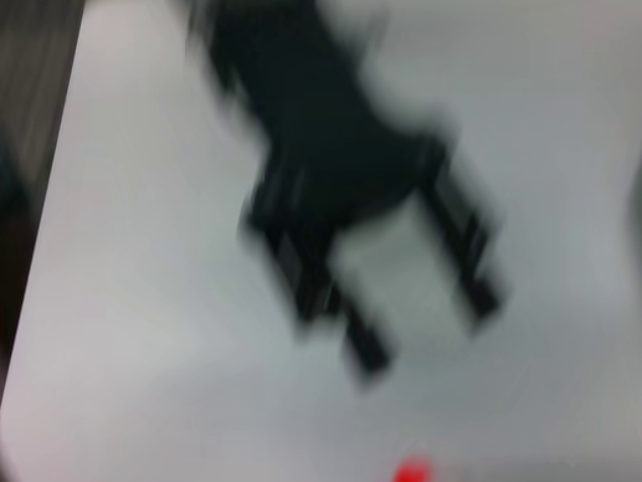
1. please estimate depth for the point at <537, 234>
46.8 cm from the camera.
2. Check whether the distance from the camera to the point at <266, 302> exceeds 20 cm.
Yes
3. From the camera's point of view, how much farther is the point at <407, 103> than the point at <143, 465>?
17.4 cm, approximately.
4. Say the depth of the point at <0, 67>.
The depth is 196.1 cm.
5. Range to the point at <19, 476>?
The camera is 38.6 cm from the point at <19, 476>.
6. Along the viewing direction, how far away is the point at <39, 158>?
Roughly 171.0 cm.
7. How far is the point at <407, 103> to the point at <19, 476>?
Close to 35.4 cm.
